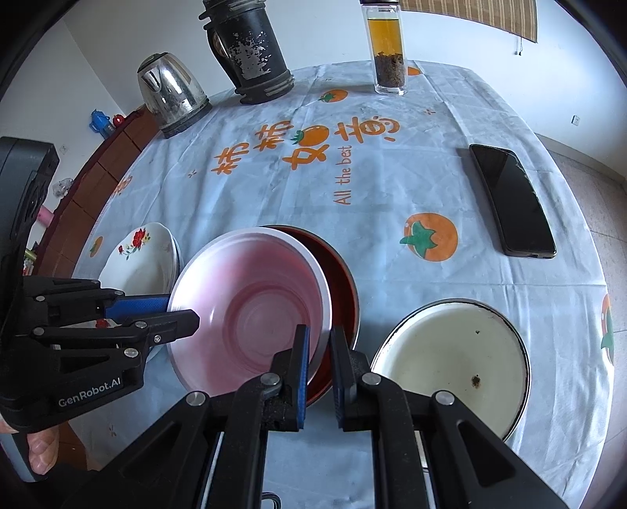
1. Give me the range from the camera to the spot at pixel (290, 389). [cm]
8 cm from the camera.
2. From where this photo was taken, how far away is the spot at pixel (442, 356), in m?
0.16 m.
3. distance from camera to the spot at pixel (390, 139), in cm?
Around 27 cm.
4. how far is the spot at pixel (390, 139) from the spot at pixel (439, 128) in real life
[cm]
Looks like 9 cm.
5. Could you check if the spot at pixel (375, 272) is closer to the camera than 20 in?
Yep.
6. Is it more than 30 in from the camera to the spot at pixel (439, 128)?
Nope.
